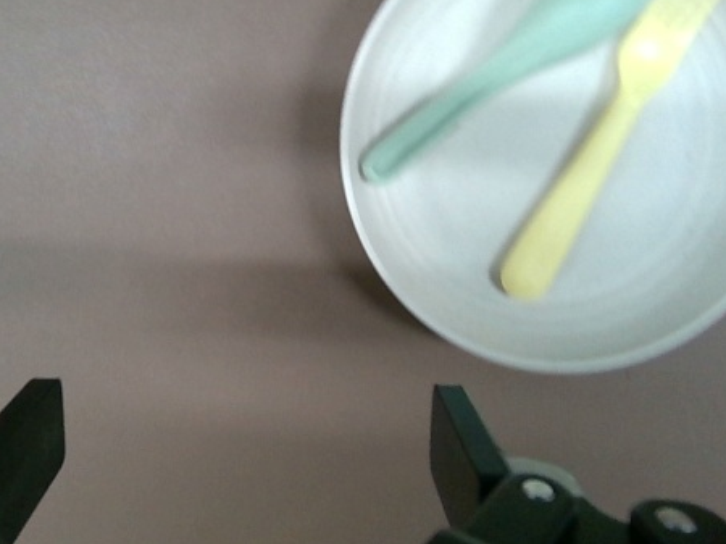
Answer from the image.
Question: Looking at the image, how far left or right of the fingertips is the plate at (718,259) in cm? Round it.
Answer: Right by 21 centimeters

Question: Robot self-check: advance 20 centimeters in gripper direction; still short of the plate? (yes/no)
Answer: No

